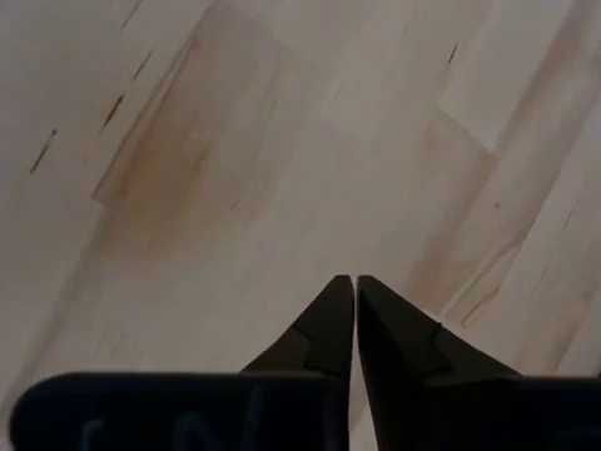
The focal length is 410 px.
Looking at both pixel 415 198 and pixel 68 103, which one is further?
pixel 415 198

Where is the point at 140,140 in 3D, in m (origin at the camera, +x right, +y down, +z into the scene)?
(-0.049, -0.026, 0.127)

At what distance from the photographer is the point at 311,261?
16.0 cm

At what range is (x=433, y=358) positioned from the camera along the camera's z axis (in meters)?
0.06

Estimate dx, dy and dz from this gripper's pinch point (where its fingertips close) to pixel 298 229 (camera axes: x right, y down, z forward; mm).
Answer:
(-17, -19, 46)

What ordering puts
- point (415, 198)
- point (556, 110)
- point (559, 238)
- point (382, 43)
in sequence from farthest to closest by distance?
point (559, 238)
point (556, 110)
point (415, 198)
point (382, 43)

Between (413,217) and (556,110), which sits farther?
(556,110)

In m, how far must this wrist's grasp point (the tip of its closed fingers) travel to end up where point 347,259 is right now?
0.06

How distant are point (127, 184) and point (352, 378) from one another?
0.12 meters

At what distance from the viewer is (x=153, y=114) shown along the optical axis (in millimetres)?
126

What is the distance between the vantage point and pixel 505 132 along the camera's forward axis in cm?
18.6

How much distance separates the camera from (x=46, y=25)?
11.1 centimetres

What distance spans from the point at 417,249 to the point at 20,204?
14.7cm

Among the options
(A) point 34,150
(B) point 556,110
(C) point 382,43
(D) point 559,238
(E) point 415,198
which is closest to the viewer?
(A) point 34,150

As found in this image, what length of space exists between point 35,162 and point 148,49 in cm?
4.5

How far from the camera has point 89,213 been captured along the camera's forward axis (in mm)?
126

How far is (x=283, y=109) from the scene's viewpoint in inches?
5.58

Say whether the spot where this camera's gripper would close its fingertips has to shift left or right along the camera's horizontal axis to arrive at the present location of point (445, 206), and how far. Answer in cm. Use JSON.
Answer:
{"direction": "right", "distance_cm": 5.0}

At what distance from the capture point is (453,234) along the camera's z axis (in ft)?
0.62

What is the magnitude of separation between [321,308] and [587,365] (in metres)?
0.28

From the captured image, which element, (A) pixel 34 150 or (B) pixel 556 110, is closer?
(A) pixel 34 150

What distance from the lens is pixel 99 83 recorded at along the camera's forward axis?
0.12 m

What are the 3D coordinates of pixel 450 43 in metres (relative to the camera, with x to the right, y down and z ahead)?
(0.061, -0.075, 0.163)

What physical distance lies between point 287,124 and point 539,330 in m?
0.20

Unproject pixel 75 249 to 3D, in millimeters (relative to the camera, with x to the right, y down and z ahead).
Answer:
(-68, 7, 126)

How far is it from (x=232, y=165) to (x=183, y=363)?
7.3 centimetres

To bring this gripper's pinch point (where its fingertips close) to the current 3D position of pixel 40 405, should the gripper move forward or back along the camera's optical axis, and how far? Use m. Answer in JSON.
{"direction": "back", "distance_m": 0.074}
